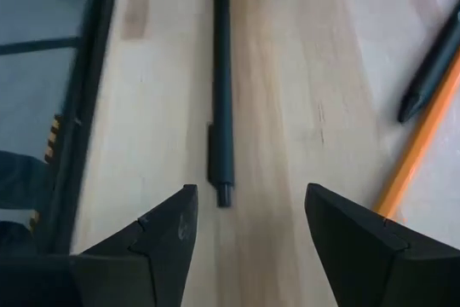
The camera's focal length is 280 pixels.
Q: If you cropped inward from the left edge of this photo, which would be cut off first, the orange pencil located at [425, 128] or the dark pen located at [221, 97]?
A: the dark pen
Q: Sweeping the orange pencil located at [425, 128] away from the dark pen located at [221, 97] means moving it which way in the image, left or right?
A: right
